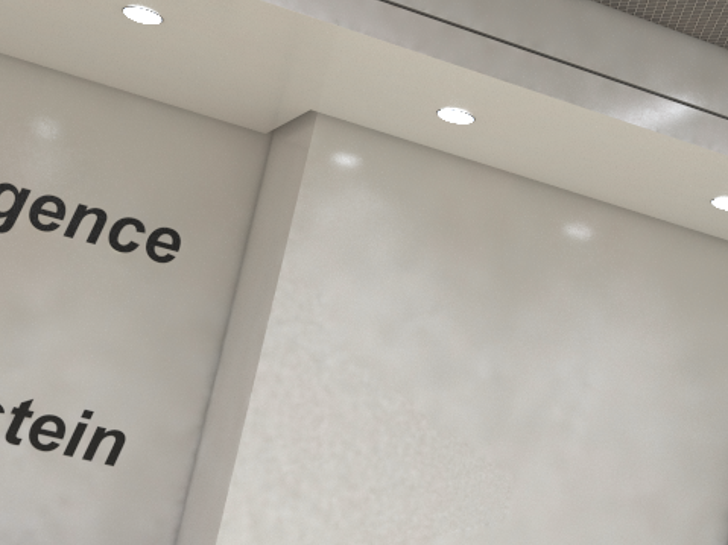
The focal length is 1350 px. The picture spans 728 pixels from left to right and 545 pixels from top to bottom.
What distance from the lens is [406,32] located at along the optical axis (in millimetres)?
6139

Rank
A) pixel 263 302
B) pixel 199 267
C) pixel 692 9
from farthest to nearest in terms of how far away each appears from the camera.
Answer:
pixel 199 267
pixel 263 302
pixel 692 9

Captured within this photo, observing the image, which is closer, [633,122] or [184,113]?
[633,122]

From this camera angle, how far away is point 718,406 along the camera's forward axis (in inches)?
332

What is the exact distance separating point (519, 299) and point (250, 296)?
1.57m

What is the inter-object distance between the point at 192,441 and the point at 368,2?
318 cm

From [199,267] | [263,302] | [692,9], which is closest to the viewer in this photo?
[692,9]

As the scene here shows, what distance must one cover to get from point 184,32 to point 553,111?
1.82m

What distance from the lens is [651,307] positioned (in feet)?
27.2

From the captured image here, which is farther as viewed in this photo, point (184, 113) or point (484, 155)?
point (184, 113)

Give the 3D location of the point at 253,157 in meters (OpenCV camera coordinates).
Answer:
(-0.69, -0.71, 8.34)

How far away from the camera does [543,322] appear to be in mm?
8043

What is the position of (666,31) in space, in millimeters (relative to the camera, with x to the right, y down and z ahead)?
(1424, -1139, 6624)

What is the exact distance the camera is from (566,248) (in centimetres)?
812

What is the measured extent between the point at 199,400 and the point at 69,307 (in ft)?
3.20

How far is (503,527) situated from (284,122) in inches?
106

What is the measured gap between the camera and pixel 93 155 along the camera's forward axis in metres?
7.98

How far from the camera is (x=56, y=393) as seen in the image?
7.82 m

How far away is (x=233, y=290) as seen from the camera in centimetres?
825

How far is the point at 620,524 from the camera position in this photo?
815cm

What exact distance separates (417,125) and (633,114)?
1.28 m

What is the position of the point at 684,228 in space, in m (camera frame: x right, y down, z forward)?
(1.94, -0.26, 8.42)
